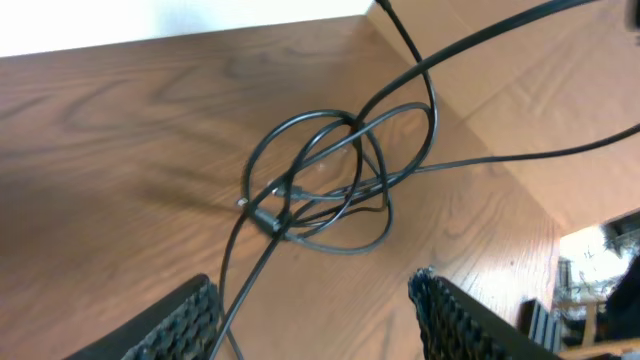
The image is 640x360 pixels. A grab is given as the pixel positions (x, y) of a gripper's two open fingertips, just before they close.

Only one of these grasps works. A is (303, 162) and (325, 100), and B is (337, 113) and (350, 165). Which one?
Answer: B

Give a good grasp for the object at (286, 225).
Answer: [[307, 125], [362, 161]]

